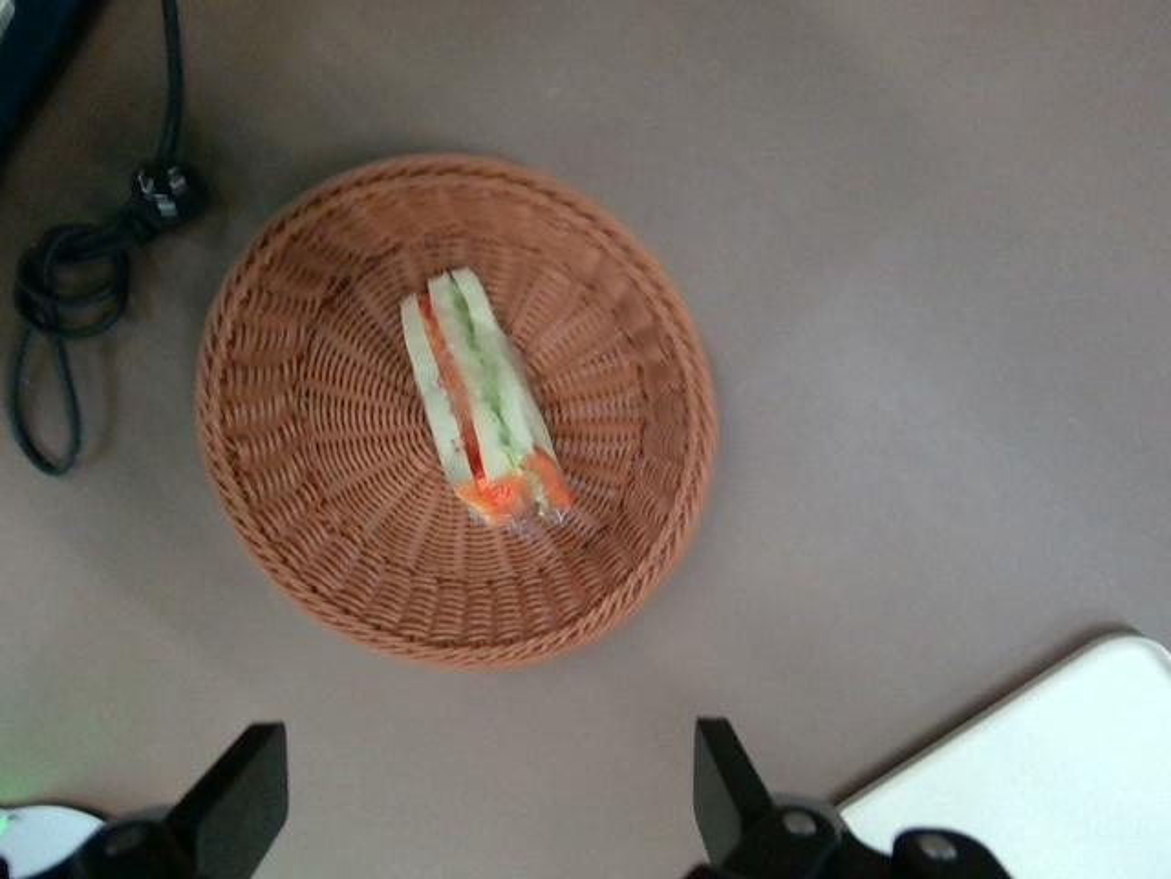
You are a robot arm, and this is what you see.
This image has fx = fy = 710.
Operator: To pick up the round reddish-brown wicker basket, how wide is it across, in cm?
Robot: 29.2
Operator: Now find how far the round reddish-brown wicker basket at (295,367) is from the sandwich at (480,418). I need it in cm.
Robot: 16.2
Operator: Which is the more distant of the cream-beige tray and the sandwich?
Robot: cream-beige tray
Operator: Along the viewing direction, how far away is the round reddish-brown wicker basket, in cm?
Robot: 42.8
